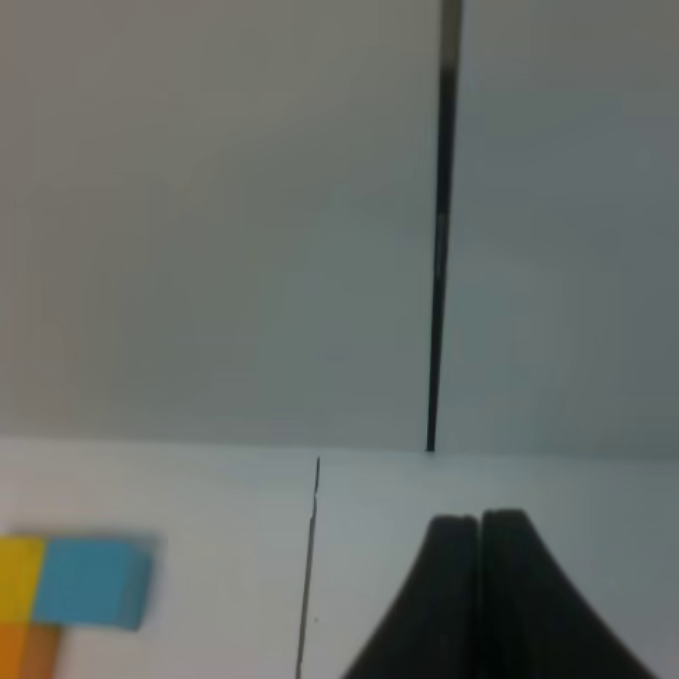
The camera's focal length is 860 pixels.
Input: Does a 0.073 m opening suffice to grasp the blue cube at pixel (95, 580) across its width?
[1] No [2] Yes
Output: 2
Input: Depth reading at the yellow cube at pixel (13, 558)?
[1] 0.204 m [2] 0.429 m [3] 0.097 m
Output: 2
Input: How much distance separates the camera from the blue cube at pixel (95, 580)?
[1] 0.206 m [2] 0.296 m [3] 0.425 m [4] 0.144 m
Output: 3
